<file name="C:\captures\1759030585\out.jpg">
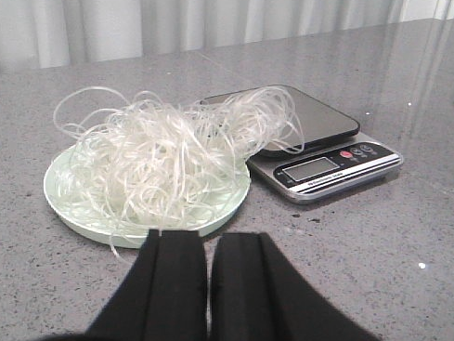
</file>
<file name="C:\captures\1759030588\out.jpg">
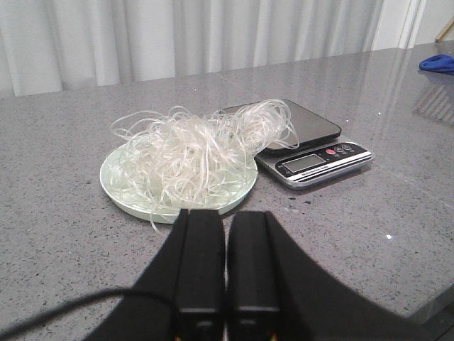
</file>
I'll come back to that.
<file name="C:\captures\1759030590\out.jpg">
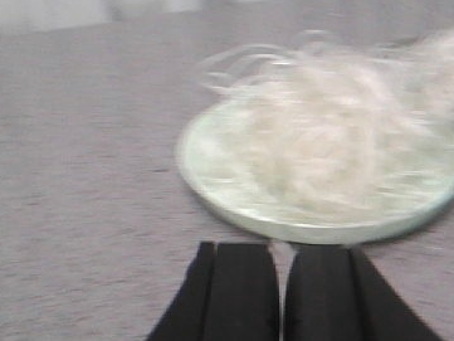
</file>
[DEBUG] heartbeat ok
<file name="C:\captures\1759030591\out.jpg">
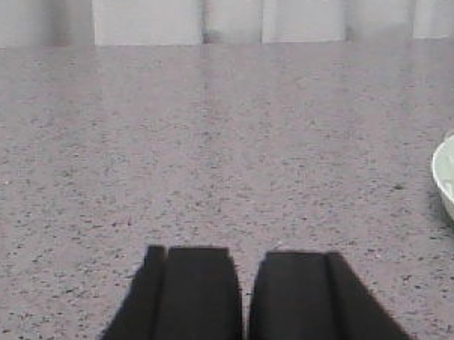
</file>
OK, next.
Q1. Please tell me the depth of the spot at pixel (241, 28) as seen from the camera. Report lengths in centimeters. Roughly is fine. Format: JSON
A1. {"value_cm": 72}

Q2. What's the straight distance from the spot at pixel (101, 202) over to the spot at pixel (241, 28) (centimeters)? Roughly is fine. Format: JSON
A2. {"value_cm": 38}

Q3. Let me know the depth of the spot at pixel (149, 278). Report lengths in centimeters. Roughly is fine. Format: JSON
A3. {"value_cm": 11}

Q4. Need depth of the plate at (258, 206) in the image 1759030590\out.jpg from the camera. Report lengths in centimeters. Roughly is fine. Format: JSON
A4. {"value_cm": 35}

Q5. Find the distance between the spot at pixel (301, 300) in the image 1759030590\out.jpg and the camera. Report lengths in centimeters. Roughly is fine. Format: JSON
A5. {"value_cm": 10}

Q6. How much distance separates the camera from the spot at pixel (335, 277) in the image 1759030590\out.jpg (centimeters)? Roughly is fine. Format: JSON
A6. {"value_cm": 10}

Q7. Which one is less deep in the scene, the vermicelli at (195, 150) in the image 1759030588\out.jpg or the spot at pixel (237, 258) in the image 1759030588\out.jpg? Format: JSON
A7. {"value": "spot at pixel (237, 258) in the image 1759030588\\out.jpg"}

